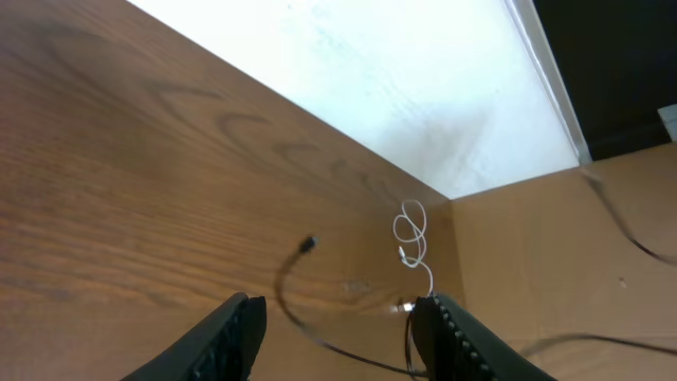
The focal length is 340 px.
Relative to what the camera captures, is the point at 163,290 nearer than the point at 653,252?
Yes

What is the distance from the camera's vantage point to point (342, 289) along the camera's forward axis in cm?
57.7

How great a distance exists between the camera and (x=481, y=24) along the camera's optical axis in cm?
47.5

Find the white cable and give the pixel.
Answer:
[410, 238]

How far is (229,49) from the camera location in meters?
0.496

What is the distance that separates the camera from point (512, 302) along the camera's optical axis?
0.895 m

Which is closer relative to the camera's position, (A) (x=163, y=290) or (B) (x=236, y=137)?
(A) (x=163, y=290)

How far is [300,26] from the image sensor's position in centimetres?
46.7

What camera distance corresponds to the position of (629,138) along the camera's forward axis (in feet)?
2.624

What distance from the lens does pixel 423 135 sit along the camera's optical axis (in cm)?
73.5

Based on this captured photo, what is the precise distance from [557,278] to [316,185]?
2.198ft

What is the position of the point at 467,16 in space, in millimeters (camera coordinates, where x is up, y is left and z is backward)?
(236, -170, -461)

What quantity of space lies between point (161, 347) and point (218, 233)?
5.42 inches

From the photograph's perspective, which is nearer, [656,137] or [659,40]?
[659,40]

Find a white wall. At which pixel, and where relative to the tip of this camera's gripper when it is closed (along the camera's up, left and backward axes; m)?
[403,74], offset (0.223, -0.103, -0.464)

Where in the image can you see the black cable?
(308, 246)

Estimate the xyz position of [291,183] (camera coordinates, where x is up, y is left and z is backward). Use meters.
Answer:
(0.012, 0.080, -0.553)

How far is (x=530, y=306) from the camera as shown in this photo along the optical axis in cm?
86.8

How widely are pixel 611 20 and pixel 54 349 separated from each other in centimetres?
84.3

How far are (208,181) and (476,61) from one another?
0.440 m
